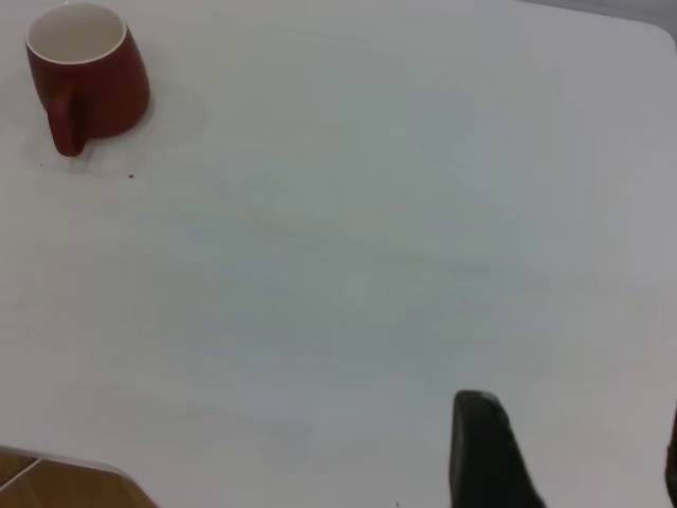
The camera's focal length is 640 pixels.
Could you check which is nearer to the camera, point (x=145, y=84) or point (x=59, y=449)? point (x=59, y=449)
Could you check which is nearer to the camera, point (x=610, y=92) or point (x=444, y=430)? point (x=444, y=430)
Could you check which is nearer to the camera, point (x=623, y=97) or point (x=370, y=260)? point (x=370, y=260)
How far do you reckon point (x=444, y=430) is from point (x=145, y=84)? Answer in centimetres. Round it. approximately 39 centimeters
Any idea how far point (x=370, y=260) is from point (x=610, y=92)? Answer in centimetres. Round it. approximately 31 centimeters
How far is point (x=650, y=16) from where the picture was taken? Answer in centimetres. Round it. approximately 70 centimeters
